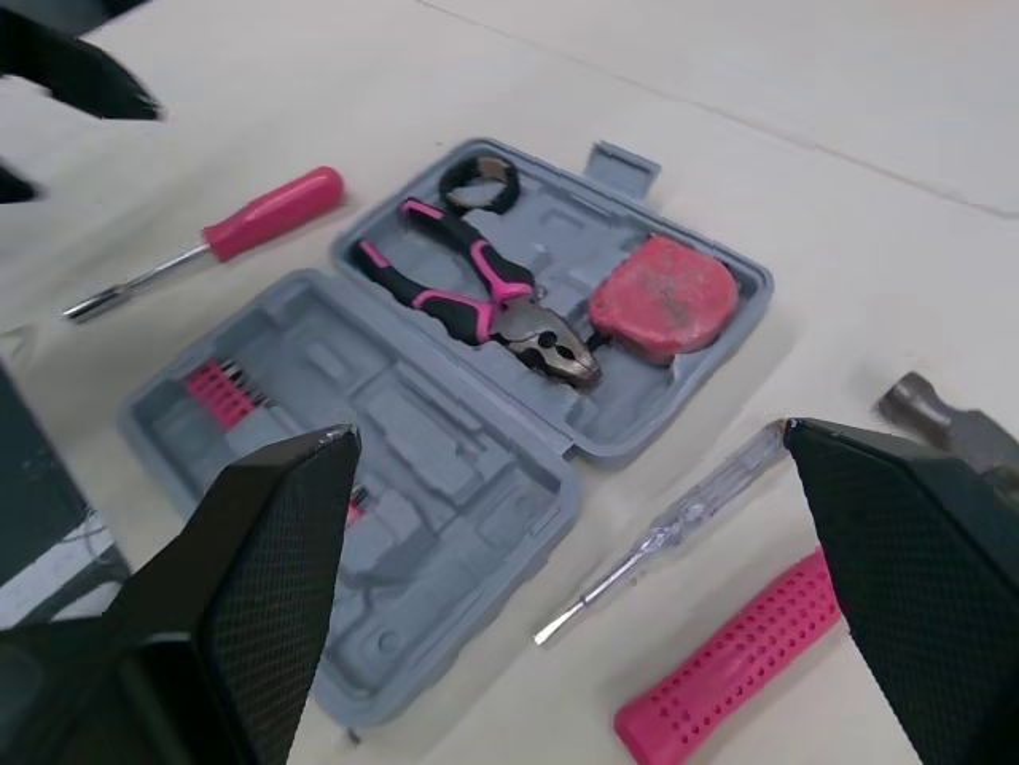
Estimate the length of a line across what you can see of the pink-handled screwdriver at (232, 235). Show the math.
Physical size ≈ 18.0 cm
Endpoints: (69, 320), (341, 180)
Size in pixels = √((341 - 69)² + (320 - 180)²) = 306 px
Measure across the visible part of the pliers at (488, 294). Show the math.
Physical size ≈ 4.7 cm
Endpoints: (455, 338), (512, 264)
Size in pixels = √((512 - 455)² + (338 - 264)²) = 93 px
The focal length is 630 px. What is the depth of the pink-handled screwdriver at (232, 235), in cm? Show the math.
Distance from the camera = focal length × physical size / size in pixels = 630 × 18.0 / 306 = 37.1 cm
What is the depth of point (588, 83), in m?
0.41
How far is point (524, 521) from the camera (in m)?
0.24
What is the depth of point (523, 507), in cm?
24.5
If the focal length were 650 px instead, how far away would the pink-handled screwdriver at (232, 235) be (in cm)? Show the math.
Distance from the camera = focal length × physical size / size in pixels = 650 × 18.0 / 306 = 38.2 cm
